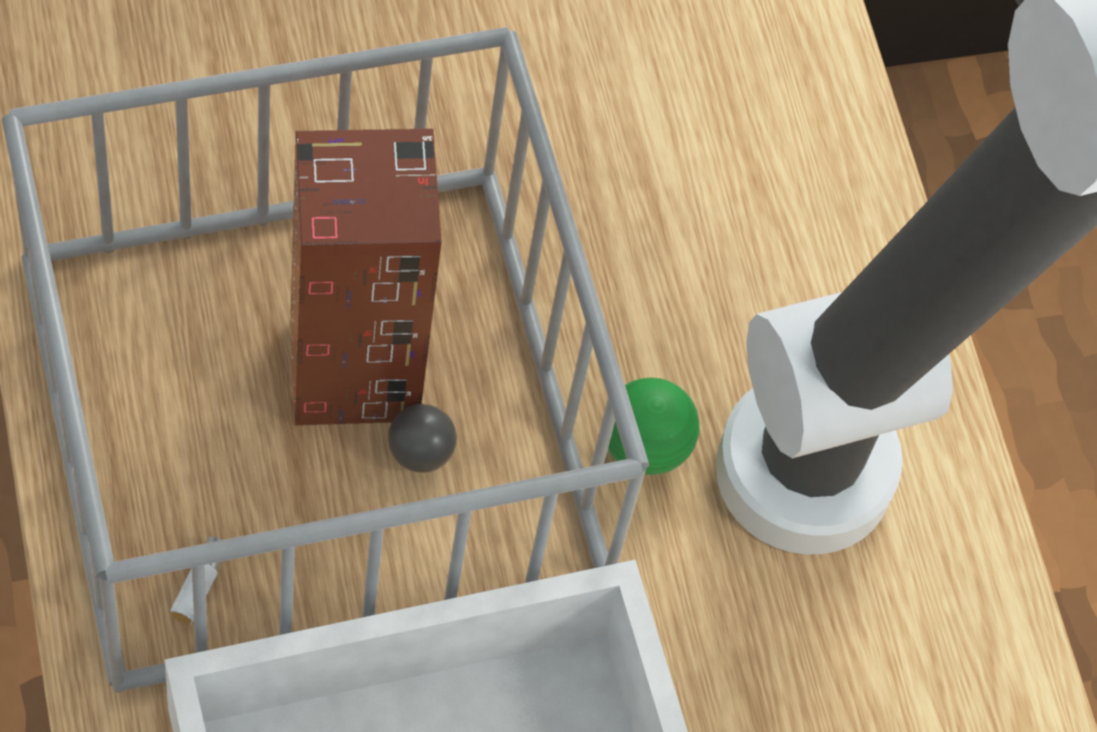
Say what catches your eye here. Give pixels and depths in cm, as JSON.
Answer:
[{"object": "ball", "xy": [660, 423], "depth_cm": 158.4}]

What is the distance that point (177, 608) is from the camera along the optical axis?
1.548m

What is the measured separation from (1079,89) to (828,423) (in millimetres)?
447

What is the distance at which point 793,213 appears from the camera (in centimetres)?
172.1

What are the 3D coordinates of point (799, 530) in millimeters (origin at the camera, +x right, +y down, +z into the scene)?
(143, 94, 1586)

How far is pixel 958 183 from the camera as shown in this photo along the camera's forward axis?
123.3 centimetres

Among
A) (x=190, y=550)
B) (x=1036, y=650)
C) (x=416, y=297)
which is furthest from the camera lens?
(x=1036, y=650)

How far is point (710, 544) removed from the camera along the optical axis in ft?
5.288

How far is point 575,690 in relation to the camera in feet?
5.115

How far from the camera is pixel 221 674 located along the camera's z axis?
1.473m

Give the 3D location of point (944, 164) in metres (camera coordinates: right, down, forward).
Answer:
(0.399, -0.203, 2.805)

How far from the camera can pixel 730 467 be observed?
62.96 inches

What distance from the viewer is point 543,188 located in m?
1.543

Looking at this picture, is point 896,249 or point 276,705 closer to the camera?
point 896,249

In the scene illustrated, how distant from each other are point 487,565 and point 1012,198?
50.9cm

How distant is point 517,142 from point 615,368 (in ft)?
0.584

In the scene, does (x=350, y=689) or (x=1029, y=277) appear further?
(x=350, y=689)

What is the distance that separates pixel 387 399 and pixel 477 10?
30.1 cm
